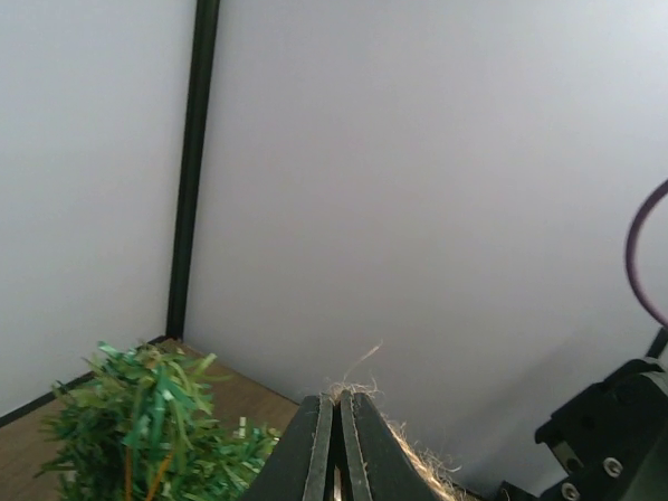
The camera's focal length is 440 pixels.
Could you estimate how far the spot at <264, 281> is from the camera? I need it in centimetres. 86.9 cm.
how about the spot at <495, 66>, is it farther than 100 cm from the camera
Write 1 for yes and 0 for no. 0
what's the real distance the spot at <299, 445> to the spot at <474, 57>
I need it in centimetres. 66.5 cm.
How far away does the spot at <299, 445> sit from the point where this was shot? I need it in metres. 0.068 m.
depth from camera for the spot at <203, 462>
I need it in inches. 6.2 in.
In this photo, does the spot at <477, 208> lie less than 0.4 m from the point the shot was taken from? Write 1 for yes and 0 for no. 0
